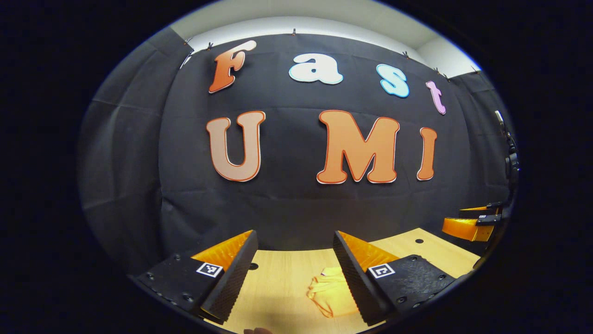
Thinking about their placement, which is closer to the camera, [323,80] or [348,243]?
[348,243]

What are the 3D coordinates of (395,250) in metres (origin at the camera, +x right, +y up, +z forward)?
(0.494, -0.452, 0.522)

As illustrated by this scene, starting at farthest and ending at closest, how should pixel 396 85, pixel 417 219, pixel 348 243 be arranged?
1. pixel 417 219
2. pixel 396 85
3. pixel 348 243

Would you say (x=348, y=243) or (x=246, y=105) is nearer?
(x=348, y=243)

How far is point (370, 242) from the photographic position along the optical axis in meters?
0.640

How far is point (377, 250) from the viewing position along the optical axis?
0.090 meters

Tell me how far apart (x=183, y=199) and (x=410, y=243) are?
1184 mm

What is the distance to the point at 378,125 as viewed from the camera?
520 mm

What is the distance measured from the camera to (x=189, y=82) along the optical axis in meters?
0.485

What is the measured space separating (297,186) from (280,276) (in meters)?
0.426

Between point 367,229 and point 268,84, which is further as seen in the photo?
point 367,229

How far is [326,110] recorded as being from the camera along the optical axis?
1.718ft

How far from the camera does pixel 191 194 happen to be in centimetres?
53.4

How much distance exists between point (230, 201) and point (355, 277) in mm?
609

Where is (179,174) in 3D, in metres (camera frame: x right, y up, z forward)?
(-0.530, -0.013, 0.514)

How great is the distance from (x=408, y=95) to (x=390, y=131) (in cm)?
30.8

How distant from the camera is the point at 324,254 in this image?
0.612m

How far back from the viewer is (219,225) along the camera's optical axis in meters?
0.577

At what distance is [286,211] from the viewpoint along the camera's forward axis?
1.936 feet

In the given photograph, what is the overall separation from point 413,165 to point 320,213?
51.4 centimetres

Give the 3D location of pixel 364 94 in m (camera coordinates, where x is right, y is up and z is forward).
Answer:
(0.289, 0.375, 0.508)

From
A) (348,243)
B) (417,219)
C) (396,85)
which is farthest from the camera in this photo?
(417,219)

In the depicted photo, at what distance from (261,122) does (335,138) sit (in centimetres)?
29.4
